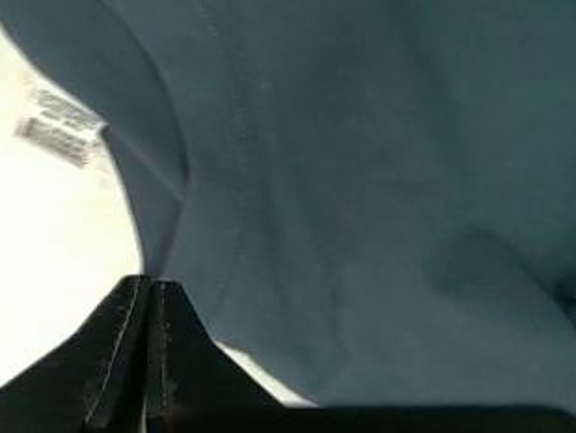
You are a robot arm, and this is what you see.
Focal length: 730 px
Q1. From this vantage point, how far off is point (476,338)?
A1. about 28.6 cm

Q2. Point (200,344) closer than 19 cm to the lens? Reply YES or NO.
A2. YES

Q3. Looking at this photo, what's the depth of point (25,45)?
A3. about 22.5 cm

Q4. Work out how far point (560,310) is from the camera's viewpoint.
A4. about 27.9 cm

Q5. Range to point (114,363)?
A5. about 9.5 cm

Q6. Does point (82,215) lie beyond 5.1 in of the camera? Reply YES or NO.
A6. YES

